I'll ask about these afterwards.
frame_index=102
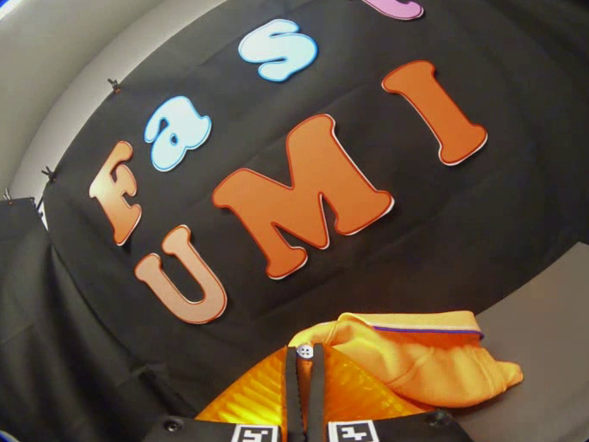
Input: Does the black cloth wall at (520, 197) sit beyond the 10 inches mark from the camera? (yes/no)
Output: yes
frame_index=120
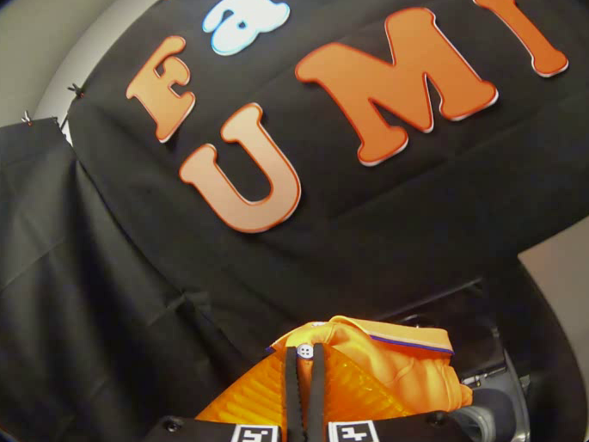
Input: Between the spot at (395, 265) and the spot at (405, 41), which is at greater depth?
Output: spot at (395, 265)
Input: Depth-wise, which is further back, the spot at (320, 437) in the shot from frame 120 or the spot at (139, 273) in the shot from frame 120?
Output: spot at (139, 273) in the shot from frame 120
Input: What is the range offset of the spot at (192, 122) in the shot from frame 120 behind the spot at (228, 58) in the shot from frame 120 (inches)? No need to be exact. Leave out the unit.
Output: 4
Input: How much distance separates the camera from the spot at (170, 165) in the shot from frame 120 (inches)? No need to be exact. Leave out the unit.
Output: 30
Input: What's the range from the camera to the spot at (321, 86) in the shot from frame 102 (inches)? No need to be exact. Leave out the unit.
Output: 26
